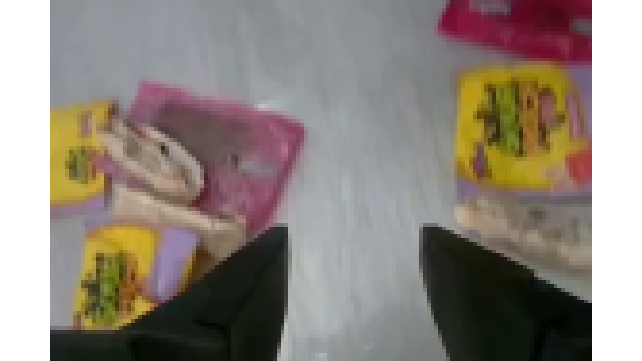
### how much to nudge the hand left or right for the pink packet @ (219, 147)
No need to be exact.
left by 0.07 m

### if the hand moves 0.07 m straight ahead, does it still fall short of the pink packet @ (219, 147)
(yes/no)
yes

